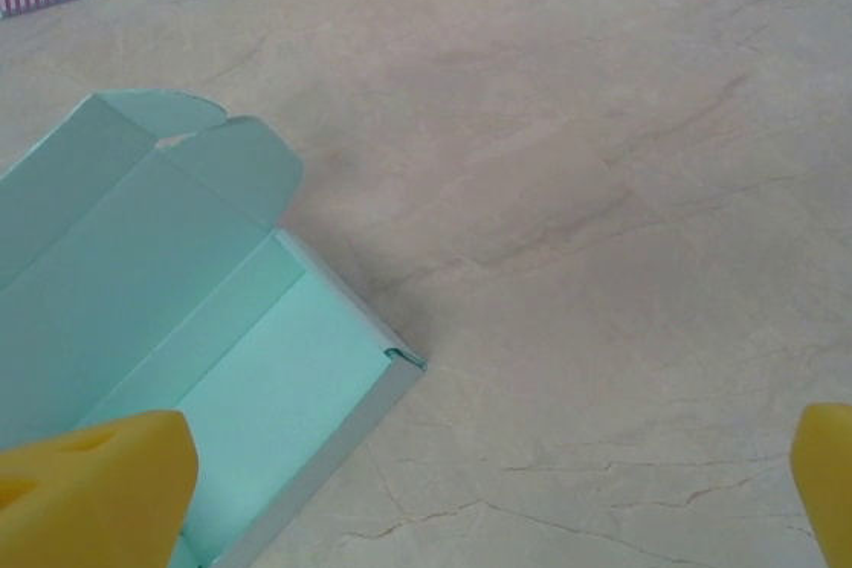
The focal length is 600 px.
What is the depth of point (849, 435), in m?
0.079
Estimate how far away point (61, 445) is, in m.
0.078
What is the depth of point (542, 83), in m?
0.375
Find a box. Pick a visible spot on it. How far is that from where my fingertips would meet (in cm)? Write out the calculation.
Where the fingertips would meet: at (491, 439), depth: about 9.3 cm
Box: at (154, 287), depth: about 27.2 cm
Ahead = object depth - fingertip depth = 27.2 - 9.3 = 17.9 cm
Right of the fingertips: about -15.0 cm
Down from the fingertips: about -0.1 cm
Straight-line distance = sqrt(ahead^2 + right^2 + down^2) = sqrt(17.9^2 + (-15.0)^2 + (-0.1)^2) = 23.4 cm
